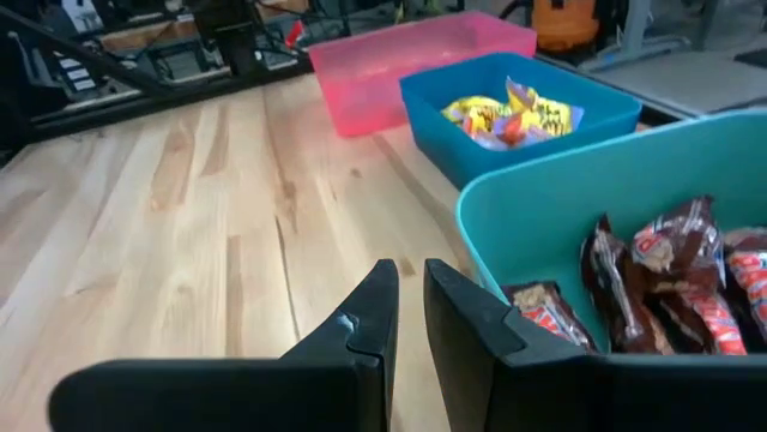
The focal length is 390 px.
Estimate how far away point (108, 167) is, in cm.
41.8
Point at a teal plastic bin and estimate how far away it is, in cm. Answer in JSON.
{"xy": [531, 205], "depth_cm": 22.3}
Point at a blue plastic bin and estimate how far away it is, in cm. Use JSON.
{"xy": [472, 77], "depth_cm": 41.0}
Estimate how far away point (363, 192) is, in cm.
31.9
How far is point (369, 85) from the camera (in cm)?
42.2
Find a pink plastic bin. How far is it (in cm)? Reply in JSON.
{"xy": [420, 43], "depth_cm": 56.9}
